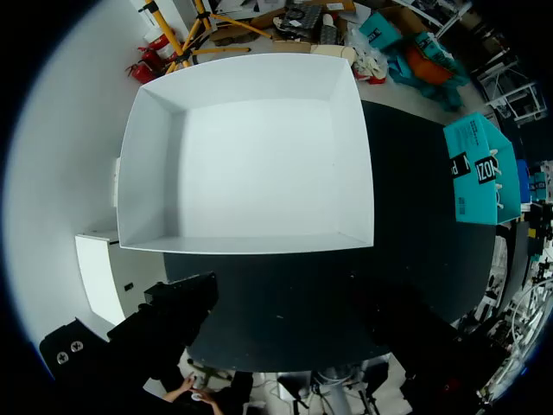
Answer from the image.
What is the depth value of the surface at (328, 353) (cm)? 34.8 cm.
how about the surface at (310, 243), is it farther than 46 cm from the camera
Yes or no? No.
Is it the case that the surface at (372, 83) is closer to the camera than the surface at (346, 79)? Yes or no? No.
Depth to the surface at (238, 273), please. Use cm. 34.6 cm.
Give me the direct distance from the surface at (239, 195) to the surface at (346, 79). Use cm. 28.7 cm.
